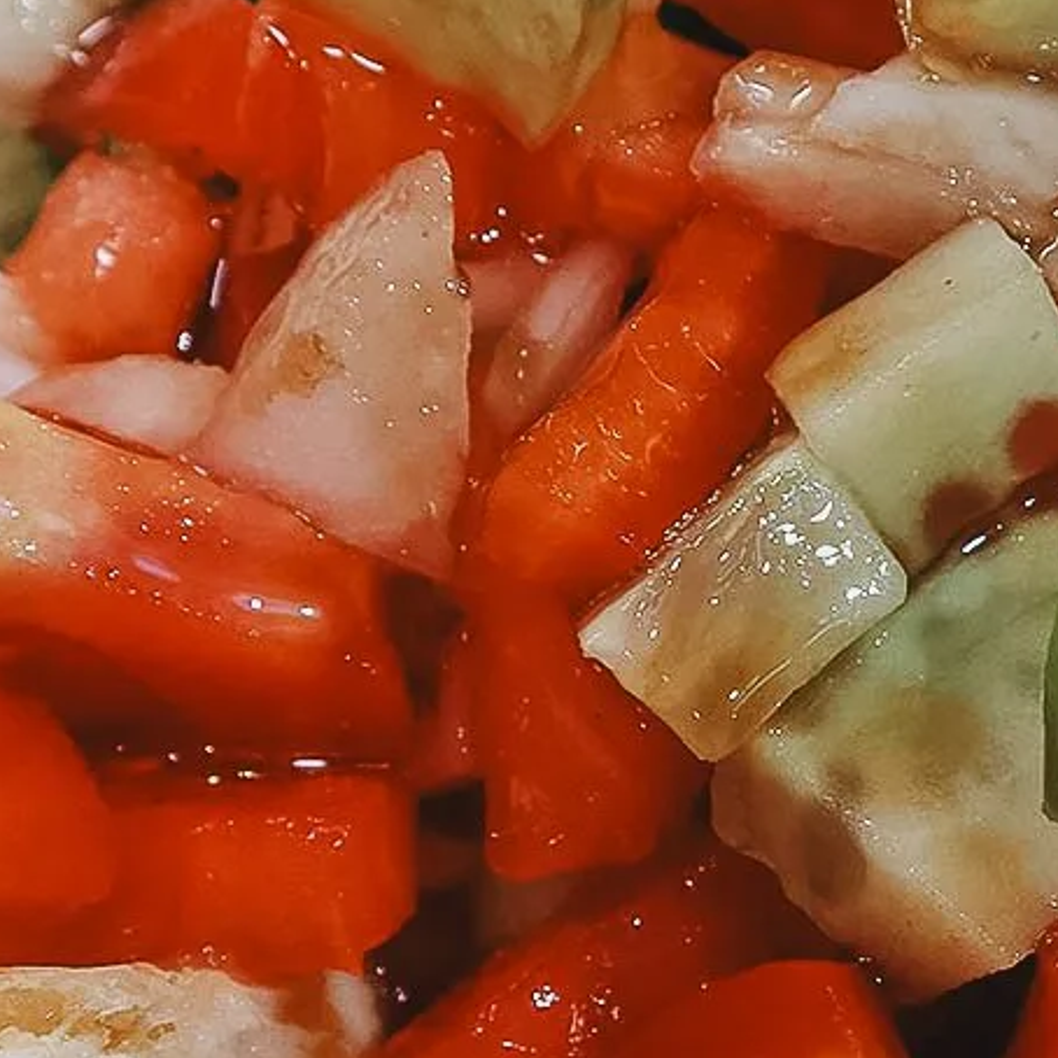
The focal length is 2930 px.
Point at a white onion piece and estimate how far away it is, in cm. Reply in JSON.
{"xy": [896, 150], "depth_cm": 13.9}
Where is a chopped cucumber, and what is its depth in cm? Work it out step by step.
Position in the image: (926, 779)
Edges: (877, 968), (1019, 520)
Size in pixels = √((1019 - 877)² + (968 - 520)²) = 470 px
True size ≈ 2.2 cm
Distance = focal length · true size / size in pixels = 2930 · 2.2 / 470 = 13.7 cm
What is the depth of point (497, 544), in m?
0.140
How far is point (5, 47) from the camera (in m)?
0.169
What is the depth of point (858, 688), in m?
0.137
